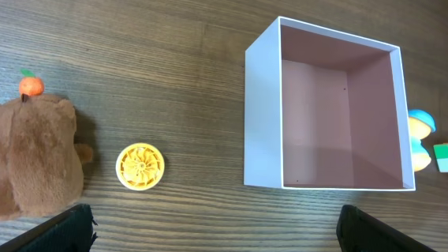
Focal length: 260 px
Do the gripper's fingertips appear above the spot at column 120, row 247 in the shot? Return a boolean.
True
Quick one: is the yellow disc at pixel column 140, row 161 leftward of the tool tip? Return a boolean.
True
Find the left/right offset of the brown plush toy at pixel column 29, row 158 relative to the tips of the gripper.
Left: 14.5 centimeters
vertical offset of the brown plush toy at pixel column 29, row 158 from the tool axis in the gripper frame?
Down: 3.7 centimeters
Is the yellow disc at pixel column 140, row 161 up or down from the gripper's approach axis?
Down
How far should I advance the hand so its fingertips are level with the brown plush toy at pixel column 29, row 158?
Approximately 9.5 centimeters
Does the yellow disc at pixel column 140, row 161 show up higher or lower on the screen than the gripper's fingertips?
Higher
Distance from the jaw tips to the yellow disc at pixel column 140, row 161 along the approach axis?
Approximately 16.0 centimeters
